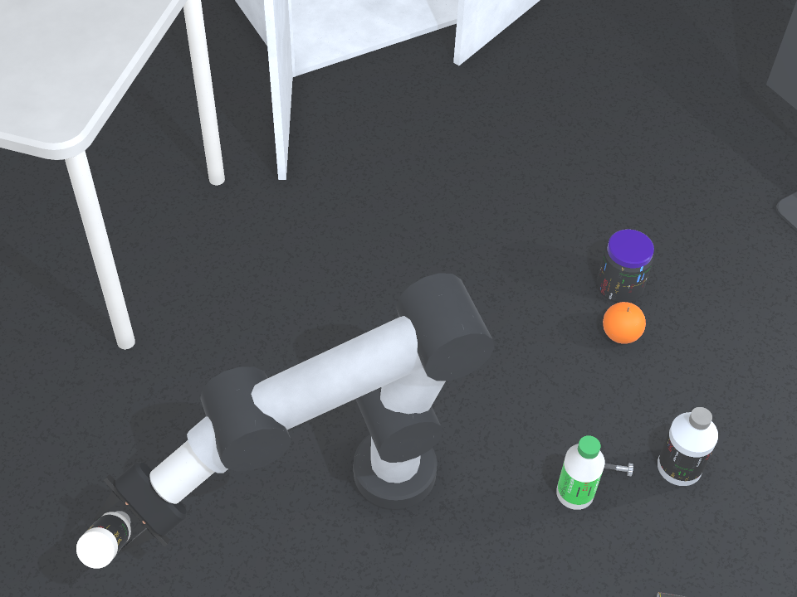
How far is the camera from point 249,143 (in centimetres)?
213.3

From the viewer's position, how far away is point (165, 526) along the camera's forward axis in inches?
60.03

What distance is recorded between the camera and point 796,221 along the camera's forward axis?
2034mm

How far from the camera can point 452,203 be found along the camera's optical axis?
6.736 ft

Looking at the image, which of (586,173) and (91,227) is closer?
(91,227)

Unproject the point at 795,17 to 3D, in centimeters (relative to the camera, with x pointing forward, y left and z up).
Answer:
(193.5, -66.8, 47.2)

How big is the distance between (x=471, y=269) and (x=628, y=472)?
449mm

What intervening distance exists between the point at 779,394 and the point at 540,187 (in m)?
0.56

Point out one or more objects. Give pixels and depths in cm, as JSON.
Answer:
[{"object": "bolt", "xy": [621, 468], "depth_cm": 171.4}]

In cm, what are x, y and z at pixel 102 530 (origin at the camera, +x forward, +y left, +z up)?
(150.0, 38.6, -30.2)

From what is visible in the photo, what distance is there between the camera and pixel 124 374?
1.81 meters

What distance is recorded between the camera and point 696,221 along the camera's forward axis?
6.696 feet

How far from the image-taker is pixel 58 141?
4.845 feet

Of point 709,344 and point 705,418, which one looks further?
point 709,344

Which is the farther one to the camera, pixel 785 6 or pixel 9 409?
pixel 785 6

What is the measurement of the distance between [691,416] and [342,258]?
660 mm

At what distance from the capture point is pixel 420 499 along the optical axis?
167.6cm

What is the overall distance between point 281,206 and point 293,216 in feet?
0.11
